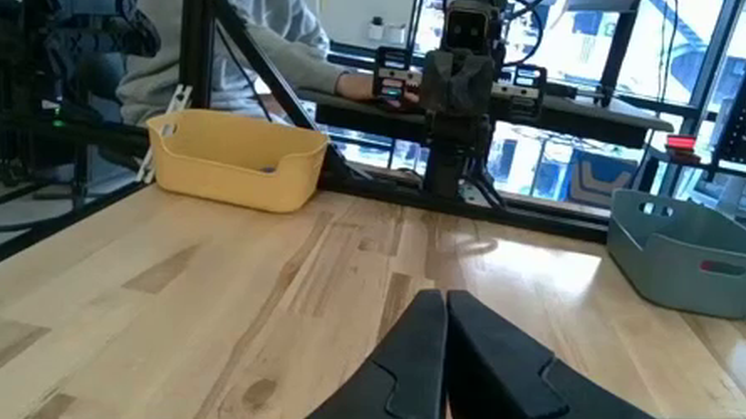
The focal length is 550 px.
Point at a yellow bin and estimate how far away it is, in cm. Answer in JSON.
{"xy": [250, 175], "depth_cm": 62.6}
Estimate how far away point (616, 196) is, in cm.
74.3
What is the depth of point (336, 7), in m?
3.178
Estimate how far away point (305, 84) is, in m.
1.125
